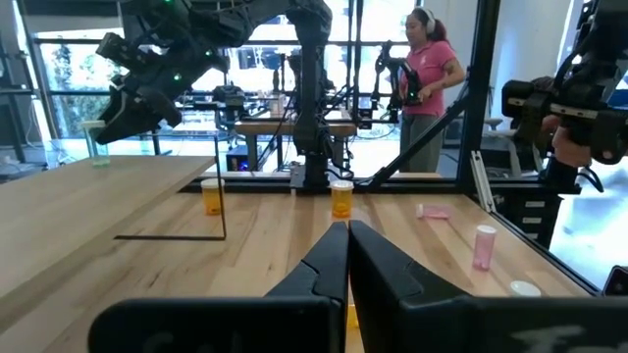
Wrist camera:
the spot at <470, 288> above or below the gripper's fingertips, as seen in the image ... below
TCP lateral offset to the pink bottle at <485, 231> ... 23cm right
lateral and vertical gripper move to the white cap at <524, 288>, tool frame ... 20cm right / 16cm down
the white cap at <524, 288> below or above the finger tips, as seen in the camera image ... below
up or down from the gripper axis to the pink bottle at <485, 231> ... down
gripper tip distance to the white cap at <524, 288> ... 31cm
